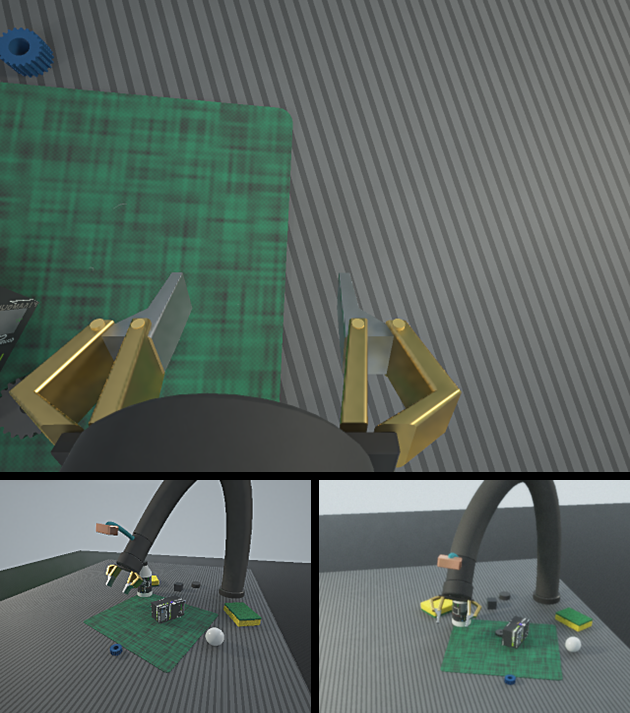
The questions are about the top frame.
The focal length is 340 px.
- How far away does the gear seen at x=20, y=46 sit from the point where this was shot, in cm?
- 21.8cm, roughly.
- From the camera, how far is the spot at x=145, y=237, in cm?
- Around 21.4cm.
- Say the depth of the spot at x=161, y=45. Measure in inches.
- Maybe 9.2in.
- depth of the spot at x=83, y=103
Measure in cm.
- Its depth is about 22.1cm.
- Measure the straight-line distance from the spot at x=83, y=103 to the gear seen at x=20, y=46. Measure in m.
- It's about 0.052m.
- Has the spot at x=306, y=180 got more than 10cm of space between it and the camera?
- Yes.
